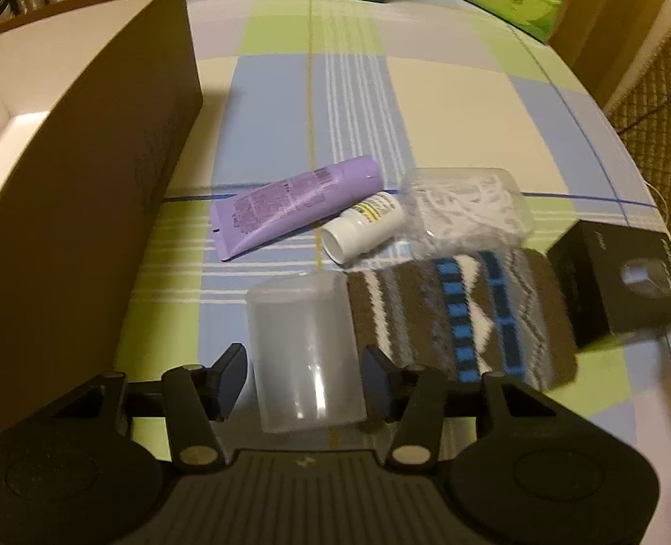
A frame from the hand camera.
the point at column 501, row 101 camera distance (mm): 311
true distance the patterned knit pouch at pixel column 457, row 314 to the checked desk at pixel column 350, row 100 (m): 0.199
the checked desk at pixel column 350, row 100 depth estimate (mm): 282
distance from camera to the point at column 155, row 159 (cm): 19.9
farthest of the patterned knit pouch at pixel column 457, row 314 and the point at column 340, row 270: point at column 340, row 270
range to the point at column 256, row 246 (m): 0.218
